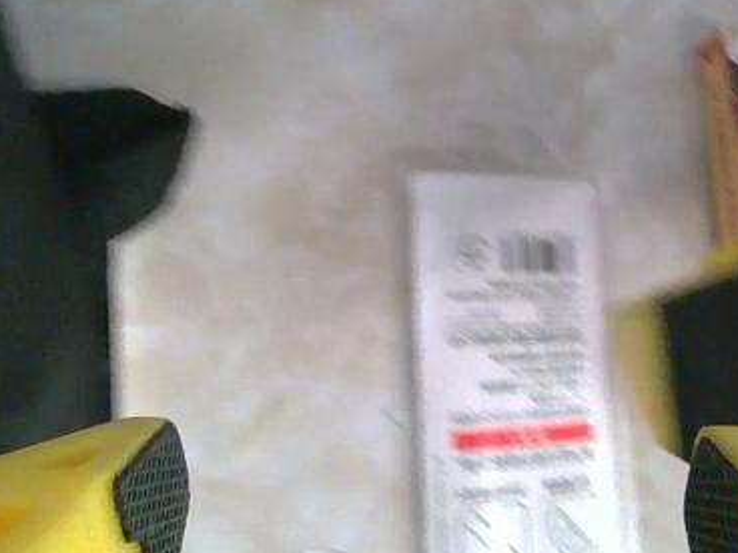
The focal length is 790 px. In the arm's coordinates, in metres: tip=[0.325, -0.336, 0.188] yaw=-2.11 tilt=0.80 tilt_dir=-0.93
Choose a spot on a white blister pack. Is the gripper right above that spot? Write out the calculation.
White blister pack: at (530, 539)
Spot straight below the gripper: (233, 418)
Offset right in the image ≈ 0.102 m
Offset up in the image ≈ -0.040 m
Image right, in the arm's axes = (cos(yaw), sin(yaw)) = (cos(-2.11), sin(-2.11)) = (-0.513, -0.858)
Image up, in the arm's axes = (-sin(yaw), cos(yaw)) = (0.858, -0.513)
Move = offset right · image right + offset up · image up = 0.102 · (-0.513, -0.858) + (-0.040) · (0.858, -0.513) = (-0.087, -0.067) m
Target = tip + move = (0.325, -0.336) + (-0.087, -0.067) = (0.238, -0.403) m
Length of the move = √((-0.087)² + (-0.067)²) = 0.110 m
Lined up (within 0.02 m)? 0.110 ≥ 0.02, so no
